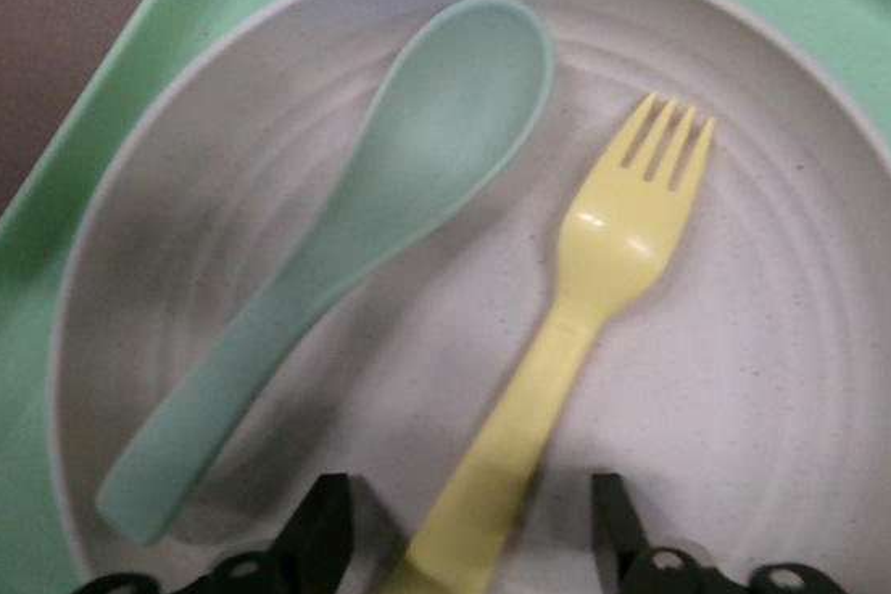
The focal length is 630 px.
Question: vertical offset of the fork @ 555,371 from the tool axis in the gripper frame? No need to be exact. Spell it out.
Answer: thirty-eight millimetres up

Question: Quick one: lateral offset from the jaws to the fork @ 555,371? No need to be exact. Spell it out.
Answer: twenty-one millimetres right

